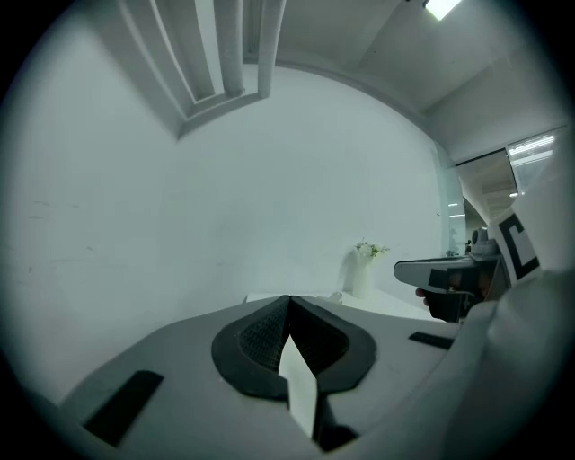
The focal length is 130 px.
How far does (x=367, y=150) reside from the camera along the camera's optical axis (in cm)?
84.5

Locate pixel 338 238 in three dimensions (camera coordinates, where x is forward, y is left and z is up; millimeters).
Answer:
(763, -288, -52)

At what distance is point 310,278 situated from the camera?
718 mm

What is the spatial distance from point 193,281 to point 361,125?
157.7cm

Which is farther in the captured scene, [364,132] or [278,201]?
[364,132]

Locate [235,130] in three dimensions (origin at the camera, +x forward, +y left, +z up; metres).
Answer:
(0.676, 0.317, 0.594)

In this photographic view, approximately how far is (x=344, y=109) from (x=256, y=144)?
81.0cm

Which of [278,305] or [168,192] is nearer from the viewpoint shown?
[278,305]

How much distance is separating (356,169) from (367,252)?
1.819 feet

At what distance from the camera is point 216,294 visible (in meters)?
0.62

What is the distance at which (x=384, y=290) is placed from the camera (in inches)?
31.27

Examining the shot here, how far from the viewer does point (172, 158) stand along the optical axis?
60.1 centimetres

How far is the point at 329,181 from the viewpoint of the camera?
76.6 centimetres

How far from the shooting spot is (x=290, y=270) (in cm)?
70.1

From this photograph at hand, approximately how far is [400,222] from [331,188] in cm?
63.6

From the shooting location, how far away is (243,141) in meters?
0.68

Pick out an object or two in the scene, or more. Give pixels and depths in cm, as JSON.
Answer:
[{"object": "vase", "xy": [362, 270], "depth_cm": 66.4}]

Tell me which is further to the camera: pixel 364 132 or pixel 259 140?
pixel 364 132
